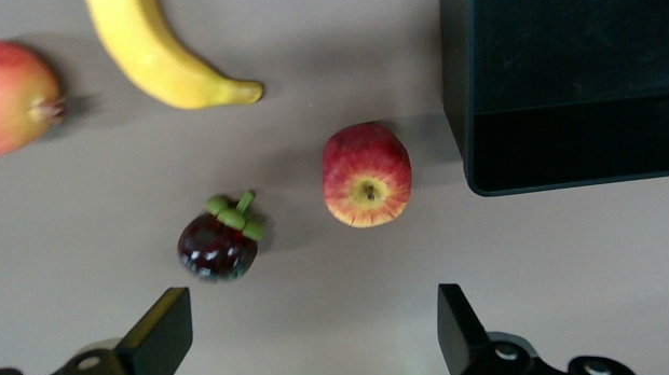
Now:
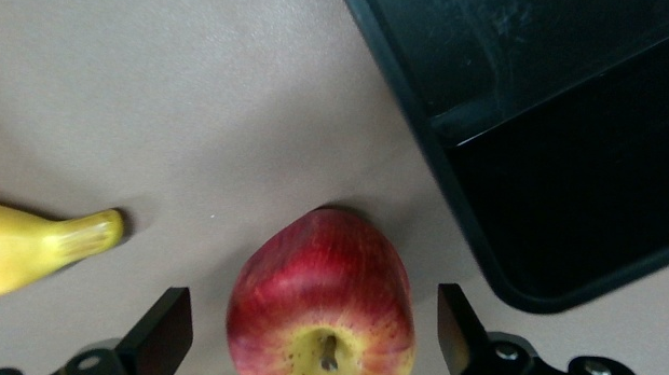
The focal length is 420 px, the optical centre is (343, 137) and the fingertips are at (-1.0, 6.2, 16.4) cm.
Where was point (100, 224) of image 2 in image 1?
[251, 89]
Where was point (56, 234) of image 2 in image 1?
[227, 87]
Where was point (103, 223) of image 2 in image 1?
[253, 89]
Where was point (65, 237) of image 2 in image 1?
[232, 90]
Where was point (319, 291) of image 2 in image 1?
[382, 163]
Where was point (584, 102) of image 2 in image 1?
[527, 119]
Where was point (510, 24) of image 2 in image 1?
[511, 65]
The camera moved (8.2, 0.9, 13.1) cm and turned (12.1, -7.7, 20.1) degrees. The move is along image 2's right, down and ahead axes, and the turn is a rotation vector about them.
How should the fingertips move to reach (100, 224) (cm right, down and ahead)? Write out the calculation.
In image 1: (251, 89)
Lens distortion: small
With the camera's turn undone = (251, 89) rotated by (-12.1, 7.7, -20.1) degrees = (312, 201)
Shift in x = 312 - 100 = 212 px
Pixels from centre = 312 - 343 = -31 px
Depth = (focal length * move right - pixels from centre * move ahead) / shift = (420 * 8.2 - (-31) * 13.1) / 212 = (3444 - (-406.1)) / 212 = 3850.1 / 212 = 18.2 cm
Right of the camera = (x - centre x) * depth / focal length = (100 - 343) * 18.2 / 420 = -10.5 cm
Down from the camera = (y - centre y) * depth / focal length = (224 - 137) * 18.2 / 420 = 3.8 cm
Offset = (right, down, depth) - fingertips = (-10.5, 3.8, 18.2) - (-1.0, 6.2, 16.4) = (-9.5, -2.4, 1.8) cm
Would closing now pinch that exact spot? no
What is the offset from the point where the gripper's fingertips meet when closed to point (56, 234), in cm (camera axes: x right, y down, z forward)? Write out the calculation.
In image 1: (227, 87)
Lens distortion: small
With the camera's turn undone = (227, 87) rotated by (-12.1, 7.7, -20.1) degrees = (290, 207)
Shift in x = 290 - 56 = 234 px
Pixels from centre = 290 - 343 = -53 px
Depth = (focal length * move right - pixels from centre * move ahead) / shift = (420 * 8.2 - (-53) * 13.1) / 234 = (3444 - (-694.3)) / 234 = 4138.3 / 234 = 17.7 cm
Right of the camera: about -12.3 cm
Down from the camera: about 4.1 cm
Offset = (right, down, depth) - fingertips = (-12.3, 4.1, 17.7) - (-1.0, 6.2, 16.4) = (-11.3, -2.1, 1.3) cm
Would closing now pinch that exact spot? no
